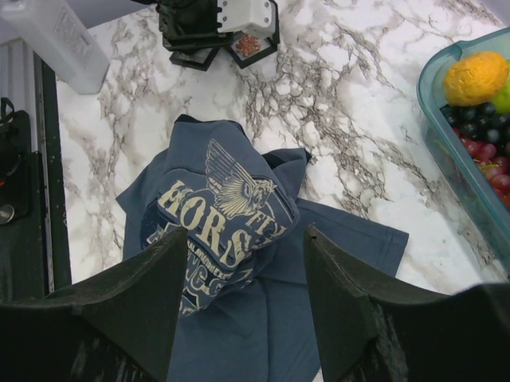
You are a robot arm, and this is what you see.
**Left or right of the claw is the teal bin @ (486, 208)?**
right

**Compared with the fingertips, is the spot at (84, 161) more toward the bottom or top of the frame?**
top

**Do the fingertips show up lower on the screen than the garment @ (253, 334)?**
no

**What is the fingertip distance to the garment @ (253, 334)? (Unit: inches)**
approximately 9.1 in

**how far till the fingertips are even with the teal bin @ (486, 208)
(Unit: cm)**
approximately 9.6 cm

